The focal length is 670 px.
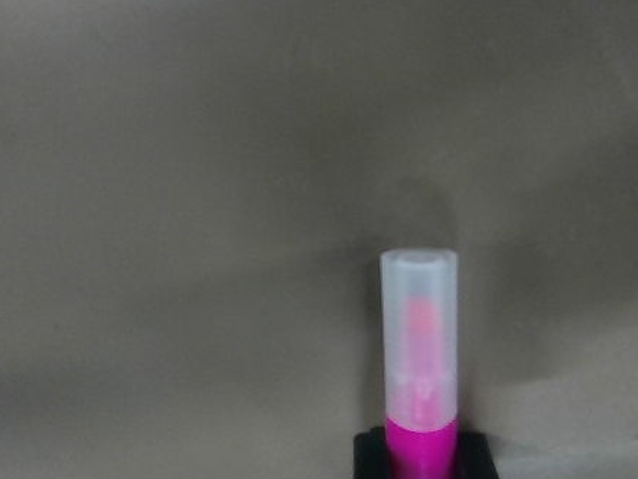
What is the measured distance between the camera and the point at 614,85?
12.5cm

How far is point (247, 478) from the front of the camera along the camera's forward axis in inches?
6.87

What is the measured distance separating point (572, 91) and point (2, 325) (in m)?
0.152

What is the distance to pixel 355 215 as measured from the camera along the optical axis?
0.147 m

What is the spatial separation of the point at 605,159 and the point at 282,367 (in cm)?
8.7

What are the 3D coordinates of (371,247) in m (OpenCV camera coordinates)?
(0.012, 0.002, 0.148)

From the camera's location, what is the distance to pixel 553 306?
14.0 cm

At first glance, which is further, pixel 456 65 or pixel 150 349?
pixel 150 349

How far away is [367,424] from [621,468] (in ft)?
0.191

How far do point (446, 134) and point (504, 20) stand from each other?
2.5 cm

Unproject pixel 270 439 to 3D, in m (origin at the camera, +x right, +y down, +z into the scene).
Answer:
(-0.012, 0.050, 0.169)

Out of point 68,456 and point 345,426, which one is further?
point 68,456

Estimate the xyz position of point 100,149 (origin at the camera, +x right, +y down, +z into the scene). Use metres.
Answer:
(-0.051, -0.021, 0.160)

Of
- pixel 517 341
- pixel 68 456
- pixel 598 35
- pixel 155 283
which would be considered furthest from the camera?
pixel 68 456

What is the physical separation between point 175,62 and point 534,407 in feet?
0.362

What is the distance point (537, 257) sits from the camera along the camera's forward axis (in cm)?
13.8

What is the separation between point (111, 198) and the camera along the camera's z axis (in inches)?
6.40

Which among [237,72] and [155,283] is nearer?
[237,72]

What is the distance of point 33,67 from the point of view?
15.9 centimetres

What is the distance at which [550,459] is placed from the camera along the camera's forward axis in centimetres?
15.0

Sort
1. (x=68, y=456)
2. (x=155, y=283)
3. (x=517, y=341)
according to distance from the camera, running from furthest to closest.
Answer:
(x=68, y=456) → (x=155, y=283) → (x=517, y=341)

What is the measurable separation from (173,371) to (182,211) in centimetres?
4.2

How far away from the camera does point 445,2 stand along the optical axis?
0.425 ft
